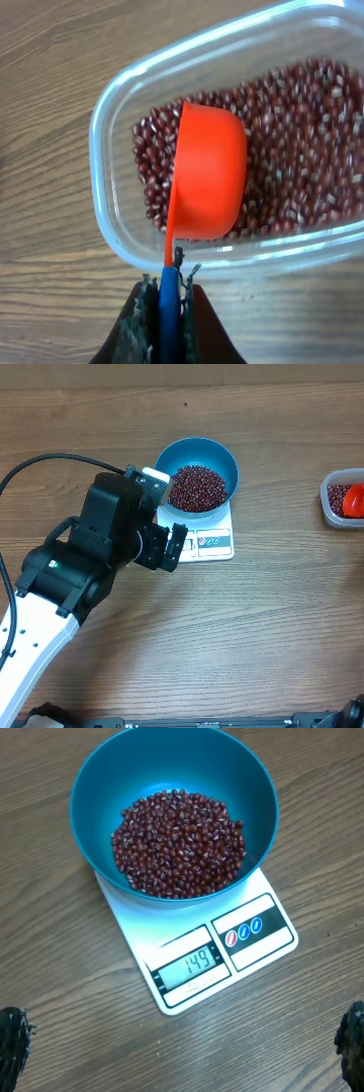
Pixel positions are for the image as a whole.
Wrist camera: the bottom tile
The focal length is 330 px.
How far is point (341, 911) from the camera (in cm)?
35.7
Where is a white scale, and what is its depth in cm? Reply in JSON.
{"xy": [216, 946], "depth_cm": 31.9}
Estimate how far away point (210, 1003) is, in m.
0.32
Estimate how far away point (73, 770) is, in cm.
39.6
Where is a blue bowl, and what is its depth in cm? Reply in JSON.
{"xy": [173, 811], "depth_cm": 32.3}
